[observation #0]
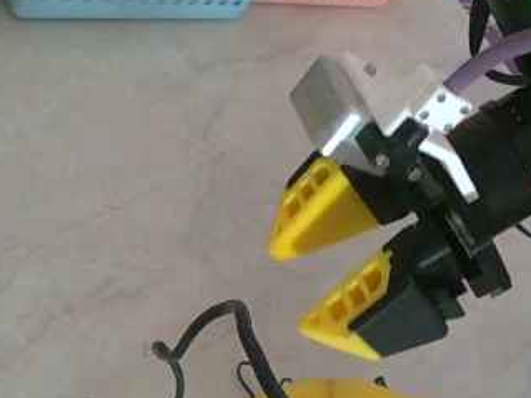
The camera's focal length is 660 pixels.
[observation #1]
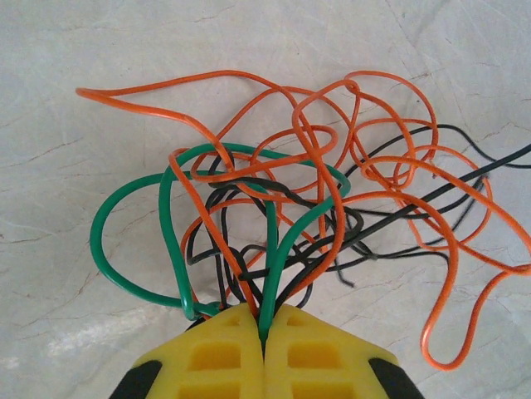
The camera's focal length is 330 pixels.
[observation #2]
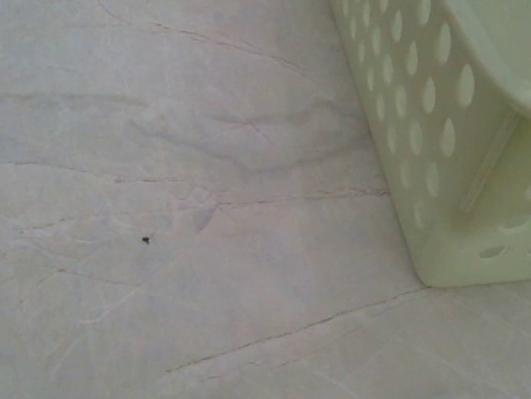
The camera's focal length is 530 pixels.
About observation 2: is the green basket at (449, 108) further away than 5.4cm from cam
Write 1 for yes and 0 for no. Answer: 1
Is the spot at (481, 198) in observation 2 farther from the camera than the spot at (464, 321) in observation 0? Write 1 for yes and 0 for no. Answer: 0
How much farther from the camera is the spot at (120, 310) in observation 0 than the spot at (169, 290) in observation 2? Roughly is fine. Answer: 21cm.
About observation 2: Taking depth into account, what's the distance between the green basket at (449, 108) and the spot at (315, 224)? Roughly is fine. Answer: 7cm.
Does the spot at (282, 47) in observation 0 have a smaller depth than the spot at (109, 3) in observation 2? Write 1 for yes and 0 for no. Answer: 0
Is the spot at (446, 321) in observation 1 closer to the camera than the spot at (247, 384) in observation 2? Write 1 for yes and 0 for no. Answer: 0
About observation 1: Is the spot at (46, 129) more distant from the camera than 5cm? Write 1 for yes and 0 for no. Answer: 1
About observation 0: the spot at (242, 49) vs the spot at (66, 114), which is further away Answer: The spot at (242, 49).
